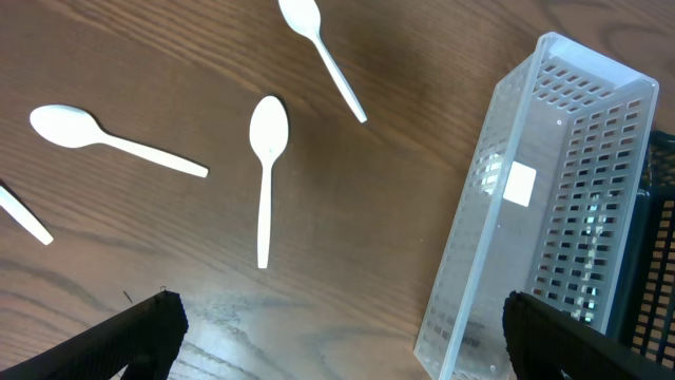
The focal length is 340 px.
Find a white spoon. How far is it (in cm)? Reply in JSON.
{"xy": [268, 120], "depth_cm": 34.5}
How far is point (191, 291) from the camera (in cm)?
32.3
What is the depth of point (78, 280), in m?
0.308
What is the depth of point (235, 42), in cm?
35.5
